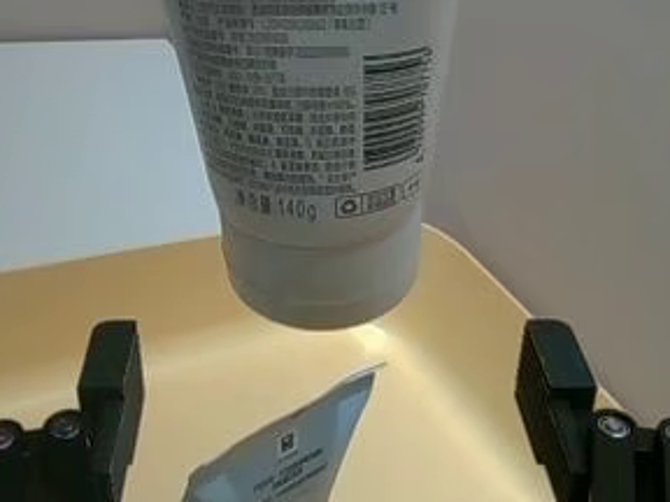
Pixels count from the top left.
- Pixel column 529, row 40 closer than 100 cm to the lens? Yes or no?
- Yes.
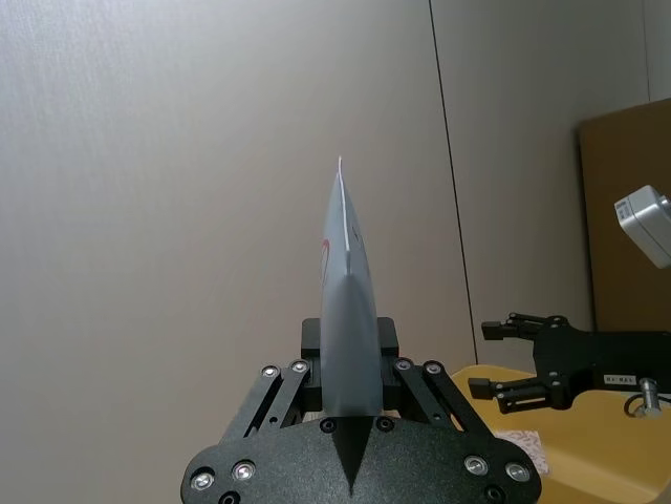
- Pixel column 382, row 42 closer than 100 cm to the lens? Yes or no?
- Yes.
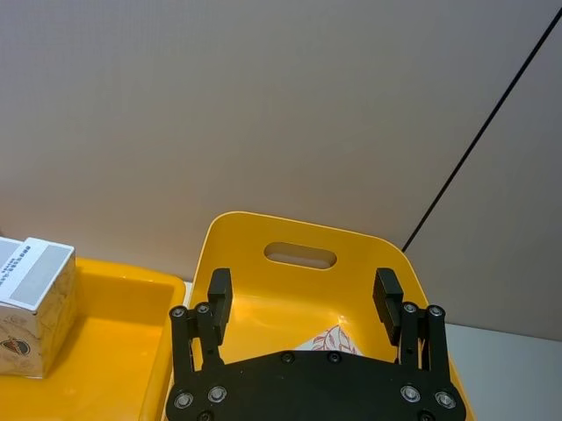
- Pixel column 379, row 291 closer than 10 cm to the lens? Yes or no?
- No.
